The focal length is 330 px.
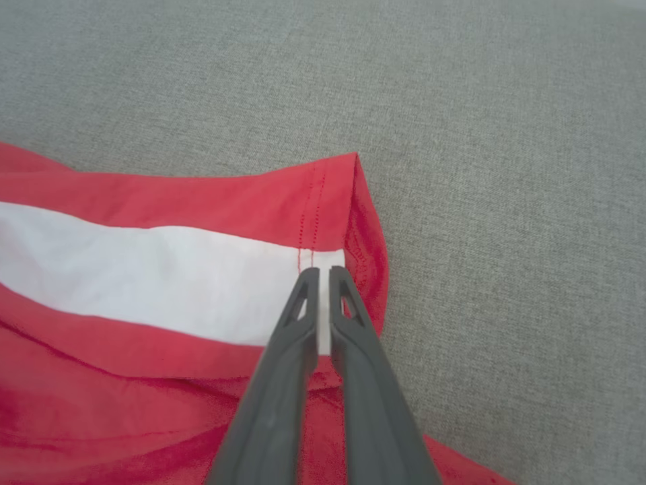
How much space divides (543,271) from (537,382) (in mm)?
48

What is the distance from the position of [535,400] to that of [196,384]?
0.134 meters

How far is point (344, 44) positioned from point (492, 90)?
8.8 centimetres

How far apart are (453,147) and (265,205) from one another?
9.8 centimetres

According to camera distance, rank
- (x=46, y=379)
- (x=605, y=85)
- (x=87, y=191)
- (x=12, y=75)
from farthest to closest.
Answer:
(x=12, y=75) > (x=605, y=85) > (x=87, y=191) > (x=46, y=379)

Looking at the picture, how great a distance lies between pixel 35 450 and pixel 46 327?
45 millimetres

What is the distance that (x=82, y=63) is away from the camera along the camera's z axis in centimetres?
21.2

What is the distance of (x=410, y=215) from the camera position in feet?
0.510

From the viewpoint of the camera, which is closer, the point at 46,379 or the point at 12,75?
the point at 46,379

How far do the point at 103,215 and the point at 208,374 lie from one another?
0.264 ft

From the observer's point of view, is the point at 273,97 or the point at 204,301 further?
the point at 273,97

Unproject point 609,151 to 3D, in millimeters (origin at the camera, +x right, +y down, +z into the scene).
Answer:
(143, -46, 160)

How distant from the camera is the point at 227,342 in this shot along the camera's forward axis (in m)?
0.119

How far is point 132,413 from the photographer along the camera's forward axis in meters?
0.116

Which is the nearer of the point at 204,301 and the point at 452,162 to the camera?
the point at 204,301

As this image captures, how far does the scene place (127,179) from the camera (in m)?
0.149

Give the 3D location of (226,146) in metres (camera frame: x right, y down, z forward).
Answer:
(-0.050, -0.049, 0.178)

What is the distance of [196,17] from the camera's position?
22.2 centimetres

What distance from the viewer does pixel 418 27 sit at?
0.204 meters

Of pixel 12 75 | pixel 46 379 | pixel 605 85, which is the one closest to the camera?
pixel 46 379

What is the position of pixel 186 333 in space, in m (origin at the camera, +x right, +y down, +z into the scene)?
(-0.050, 0.033, 0.121)

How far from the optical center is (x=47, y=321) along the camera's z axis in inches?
4.96

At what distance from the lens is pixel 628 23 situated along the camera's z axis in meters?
0.197
